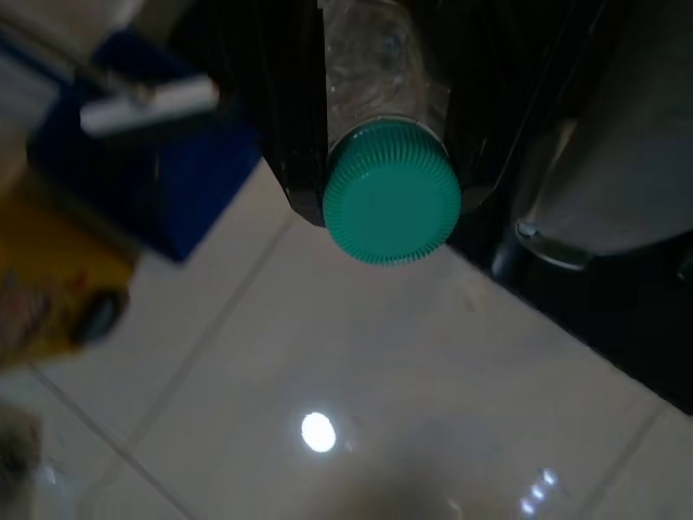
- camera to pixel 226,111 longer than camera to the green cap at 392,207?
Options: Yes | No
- Yes
